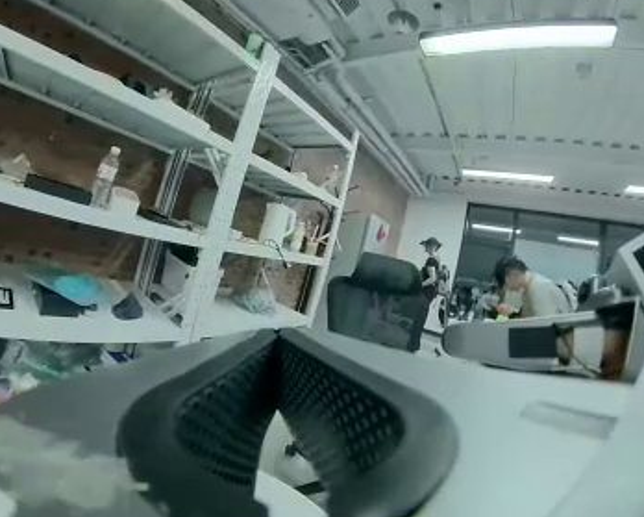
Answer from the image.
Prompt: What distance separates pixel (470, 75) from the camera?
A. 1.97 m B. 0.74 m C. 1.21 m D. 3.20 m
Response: A

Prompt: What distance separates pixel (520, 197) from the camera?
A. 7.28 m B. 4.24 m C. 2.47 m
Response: B

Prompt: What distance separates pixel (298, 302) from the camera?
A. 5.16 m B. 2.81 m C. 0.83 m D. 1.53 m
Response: B

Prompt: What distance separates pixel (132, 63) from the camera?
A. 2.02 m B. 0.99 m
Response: B

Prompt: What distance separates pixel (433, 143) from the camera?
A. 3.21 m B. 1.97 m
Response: A

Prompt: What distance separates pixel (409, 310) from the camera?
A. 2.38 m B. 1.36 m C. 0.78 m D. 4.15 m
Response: B

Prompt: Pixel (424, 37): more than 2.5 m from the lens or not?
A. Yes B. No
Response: B

